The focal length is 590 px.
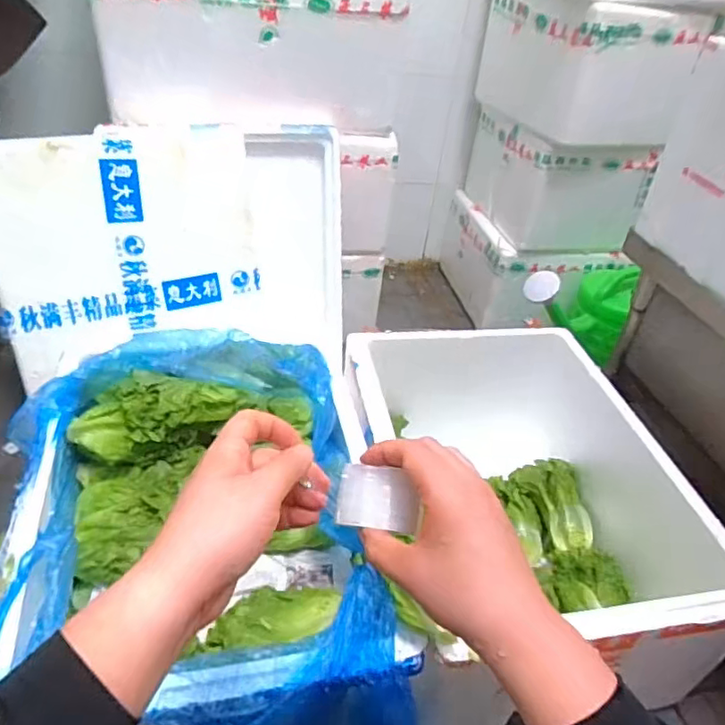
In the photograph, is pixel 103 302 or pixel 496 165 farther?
pixel 496 165

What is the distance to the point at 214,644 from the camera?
67.7 cm

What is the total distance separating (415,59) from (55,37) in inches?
35.17

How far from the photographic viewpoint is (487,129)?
157.5 cm

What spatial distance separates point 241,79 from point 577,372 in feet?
2.699

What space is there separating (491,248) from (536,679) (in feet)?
4.430

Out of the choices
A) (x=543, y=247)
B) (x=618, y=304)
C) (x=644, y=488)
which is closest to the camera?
(x=644, y=488)

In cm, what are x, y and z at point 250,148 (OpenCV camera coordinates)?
(-20.5, -39.2, 108.1)

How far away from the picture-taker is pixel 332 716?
645mm

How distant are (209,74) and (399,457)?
950mm

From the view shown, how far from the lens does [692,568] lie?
0.854 meters

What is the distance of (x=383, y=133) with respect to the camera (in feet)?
4.024

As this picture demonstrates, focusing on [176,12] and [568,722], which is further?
[176,12]

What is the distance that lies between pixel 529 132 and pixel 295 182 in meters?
0.602

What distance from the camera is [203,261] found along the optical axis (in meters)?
1.103

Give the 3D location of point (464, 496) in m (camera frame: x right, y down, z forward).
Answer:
(0.060, 0.078, 0.344)

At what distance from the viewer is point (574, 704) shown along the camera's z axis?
11.72 inches

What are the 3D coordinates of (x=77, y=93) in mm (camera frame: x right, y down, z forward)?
(-698, -659, 1444)

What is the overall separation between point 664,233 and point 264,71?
75.2 centimetres

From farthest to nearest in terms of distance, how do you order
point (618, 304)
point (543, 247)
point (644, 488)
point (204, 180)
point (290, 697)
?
point (543, 247) > point (618, 304) > point (204, 180) > point (644, 488) > point (290, 697)

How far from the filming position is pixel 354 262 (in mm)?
1415

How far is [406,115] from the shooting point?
171.1cm

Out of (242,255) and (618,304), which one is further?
(618,304)
